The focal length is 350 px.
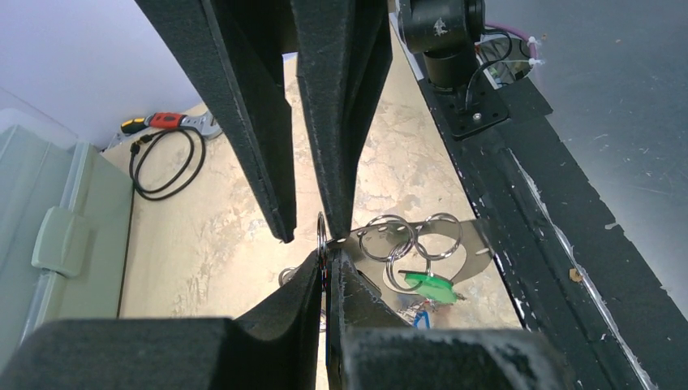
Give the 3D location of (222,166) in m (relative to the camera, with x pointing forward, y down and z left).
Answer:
(0.587, -0.054, 0.214)

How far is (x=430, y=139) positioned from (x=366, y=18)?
1.165ft

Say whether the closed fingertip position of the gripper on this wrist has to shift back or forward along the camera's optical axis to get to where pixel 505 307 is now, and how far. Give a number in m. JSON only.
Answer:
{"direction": "forward", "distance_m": 0.177}

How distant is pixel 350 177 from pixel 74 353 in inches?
3.49

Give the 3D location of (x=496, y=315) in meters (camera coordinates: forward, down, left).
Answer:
(0.325, 0.110, -0.138)

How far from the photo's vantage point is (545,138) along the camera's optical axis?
38.3 centimetres

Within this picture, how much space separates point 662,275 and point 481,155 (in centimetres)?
19.7

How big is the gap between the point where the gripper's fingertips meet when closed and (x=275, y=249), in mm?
328

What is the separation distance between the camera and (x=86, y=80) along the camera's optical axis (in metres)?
0.70

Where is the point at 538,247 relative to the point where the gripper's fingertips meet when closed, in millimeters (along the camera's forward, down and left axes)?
(188, 24, -191)

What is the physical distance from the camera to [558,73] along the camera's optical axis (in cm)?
41.7

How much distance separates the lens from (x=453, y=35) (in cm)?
36.4

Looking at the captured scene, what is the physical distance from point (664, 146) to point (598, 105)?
0.250ft

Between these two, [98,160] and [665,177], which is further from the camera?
[98,160]

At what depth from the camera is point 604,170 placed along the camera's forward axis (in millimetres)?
344

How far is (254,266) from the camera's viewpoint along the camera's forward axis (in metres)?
0.46

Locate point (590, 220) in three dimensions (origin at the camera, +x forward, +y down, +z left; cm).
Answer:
(32.6, 2.1, -22.8)

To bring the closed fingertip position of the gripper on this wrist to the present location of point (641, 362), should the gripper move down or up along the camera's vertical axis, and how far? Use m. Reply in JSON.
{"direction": "down", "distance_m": 0.102}

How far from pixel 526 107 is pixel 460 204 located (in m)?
0.14

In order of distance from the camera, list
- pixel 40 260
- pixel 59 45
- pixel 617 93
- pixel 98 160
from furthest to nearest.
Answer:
pixel 59 45, pixel 98 160, pixel 40 260, pixel 617 93

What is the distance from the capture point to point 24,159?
49.0 cm

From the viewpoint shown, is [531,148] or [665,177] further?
[531,148]

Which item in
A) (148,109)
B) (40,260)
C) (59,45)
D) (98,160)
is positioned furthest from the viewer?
(148,109)

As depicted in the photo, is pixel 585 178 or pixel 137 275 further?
pixel 137 275

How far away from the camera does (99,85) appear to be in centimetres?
71.3

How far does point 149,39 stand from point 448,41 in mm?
574

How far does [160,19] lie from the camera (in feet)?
0.29
